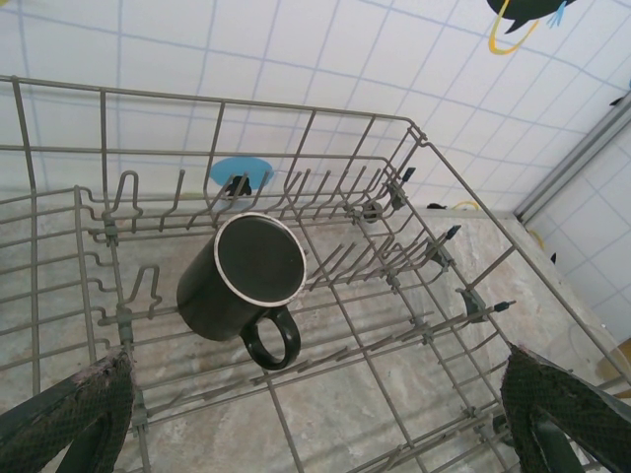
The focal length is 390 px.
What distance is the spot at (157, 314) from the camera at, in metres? 0.359 meters
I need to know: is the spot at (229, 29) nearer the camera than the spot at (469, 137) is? Yes
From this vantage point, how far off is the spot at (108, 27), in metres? 0.356 meters
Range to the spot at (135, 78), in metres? 0.397 meters
